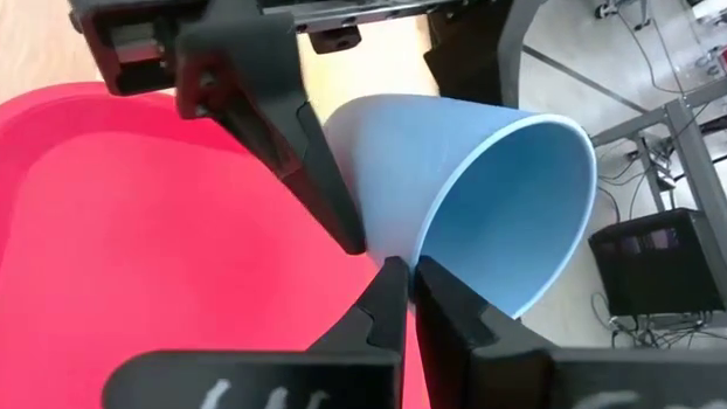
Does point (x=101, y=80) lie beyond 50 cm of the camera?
no
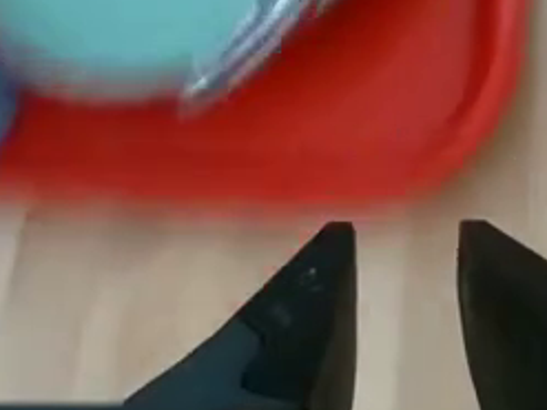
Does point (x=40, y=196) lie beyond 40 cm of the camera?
no
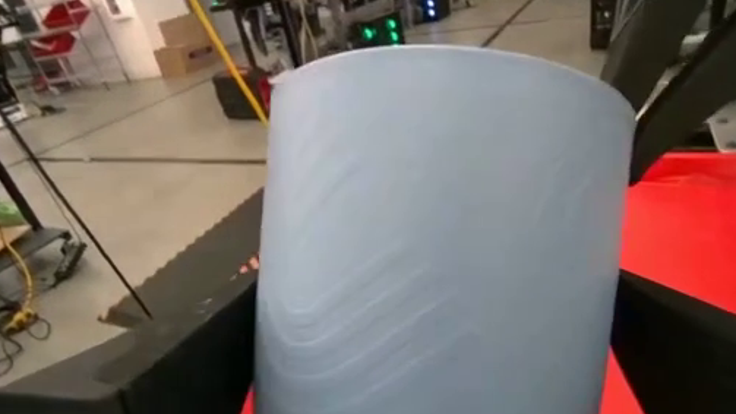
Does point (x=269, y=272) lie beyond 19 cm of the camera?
no
